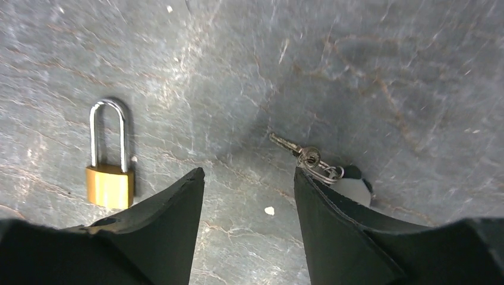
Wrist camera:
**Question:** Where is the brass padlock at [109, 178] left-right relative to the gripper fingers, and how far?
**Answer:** left by 90 millimeters

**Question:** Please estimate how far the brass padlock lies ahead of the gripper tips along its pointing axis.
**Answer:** 6 millimeters

